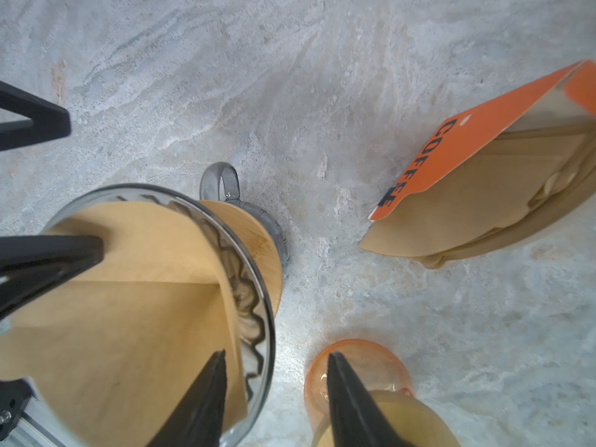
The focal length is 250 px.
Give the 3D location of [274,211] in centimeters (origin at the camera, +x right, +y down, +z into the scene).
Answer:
(-2.6, -1.2, 26.4)

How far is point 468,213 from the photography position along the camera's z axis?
0.613ft

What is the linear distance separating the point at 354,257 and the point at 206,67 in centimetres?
24.6

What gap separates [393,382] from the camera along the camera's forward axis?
25.4cm

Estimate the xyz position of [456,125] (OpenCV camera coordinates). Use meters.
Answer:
(0.128, -0.075, 0.217)

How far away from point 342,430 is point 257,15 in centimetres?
32.5

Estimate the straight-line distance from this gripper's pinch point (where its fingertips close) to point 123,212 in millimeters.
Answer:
82

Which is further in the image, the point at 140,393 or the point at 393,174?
the point at 393,174

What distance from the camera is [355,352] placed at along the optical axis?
25.3 centimetres

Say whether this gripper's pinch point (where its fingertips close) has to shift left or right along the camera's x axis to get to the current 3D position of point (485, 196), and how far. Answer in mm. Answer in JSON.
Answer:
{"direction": "right", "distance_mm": 134}

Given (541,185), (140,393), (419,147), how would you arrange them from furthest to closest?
1. (419,147)
2. (541,185)
3. (140,393)

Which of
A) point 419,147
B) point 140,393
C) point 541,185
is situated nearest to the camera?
point 140,393

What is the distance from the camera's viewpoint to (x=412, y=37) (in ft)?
0.84

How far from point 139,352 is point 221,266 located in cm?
7.2

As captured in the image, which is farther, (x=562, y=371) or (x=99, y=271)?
(x=562, y=371)

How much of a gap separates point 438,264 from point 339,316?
10.5 centimetres

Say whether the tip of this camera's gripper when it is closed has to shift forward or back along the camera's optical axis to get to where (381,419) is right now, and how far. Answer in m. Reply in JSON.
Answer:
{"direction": "back", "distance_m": 0.030}

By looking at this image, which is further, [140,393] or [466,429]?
[466,429]

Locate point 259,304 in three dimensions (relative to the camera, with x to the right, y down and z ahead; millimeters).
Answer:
(-15, 28, 92)

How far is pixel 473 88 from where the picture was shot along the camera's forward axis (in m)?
0.26

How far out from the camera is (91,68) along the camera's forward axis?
268 millimetres

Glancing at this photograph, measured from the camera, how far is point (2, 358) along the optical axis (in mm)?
87

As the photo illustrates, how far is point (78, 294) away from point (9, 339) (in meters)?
0.03

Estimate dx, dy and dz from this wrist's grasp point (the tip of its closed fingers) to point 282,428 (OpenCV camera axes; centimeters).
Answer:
(-0.8, 15.6, 17.5)

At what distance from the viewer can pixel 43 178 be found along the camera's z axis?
0.27 metres

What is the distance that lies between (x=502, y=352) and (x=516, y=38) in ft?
0.91

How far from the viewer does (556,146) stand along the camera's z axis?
6.32 inches
